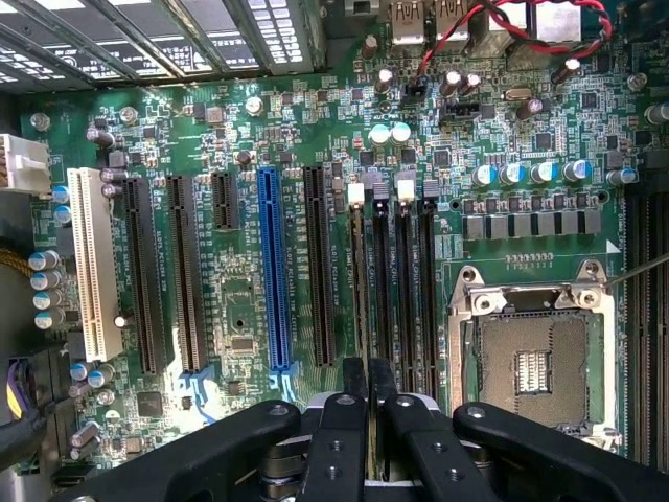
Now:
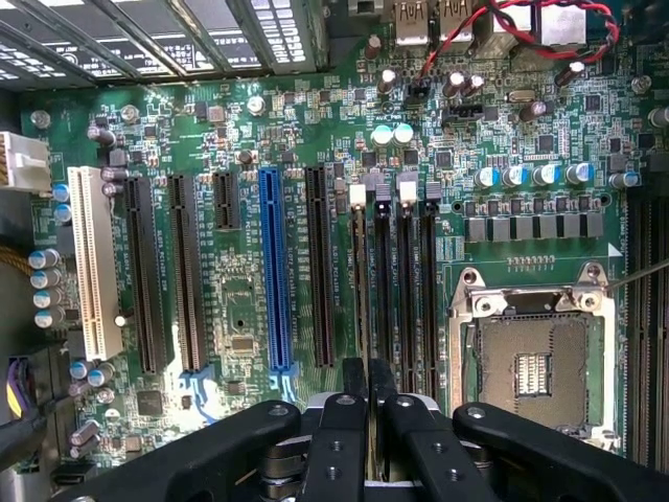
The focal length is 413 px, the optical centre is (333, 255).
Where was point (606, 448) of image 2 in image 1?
[607, 446]
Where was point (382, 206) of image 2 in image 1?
[380, 205]
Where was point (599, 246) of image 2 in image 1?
[597, 243]
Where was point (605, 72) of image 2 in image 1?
[601, 70]
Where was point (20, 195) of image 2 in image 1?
[20, 196]
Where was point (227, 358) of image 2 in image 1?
[227, 358]
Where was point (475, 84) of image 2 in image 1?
[471, 82]
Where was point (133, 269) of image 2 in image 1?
[132, 270]
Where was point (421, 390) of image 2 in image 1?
[421, 389]
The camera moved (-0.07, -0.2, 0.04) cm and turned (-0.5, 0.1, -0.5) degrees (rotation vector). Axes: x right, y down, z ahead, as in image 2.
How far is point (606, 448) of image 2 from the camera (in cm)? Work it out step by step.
Match in image 1: (607, 446)
Lens distortion: small
With the camera's turn undone = (607, 446) rotated by (0.5, -0.1, 0.5) degrees = (603, 444)
Shift in y = 444 - 448 = -4 px, too small to triangulate
Depth by eye: about 19.2 cm
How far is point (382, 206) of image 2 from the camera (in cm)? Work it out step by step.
Match in image 1: (380, 205)
Lens distortion: small
With the camera's turn undone = (380, 205) rotated by (0.5, -0.1, 0.5) degrees = (380, 202)
Shift in y = 202 - 206 = -4 px, too small to triangulate
Depth by eye: about 17.6 cm
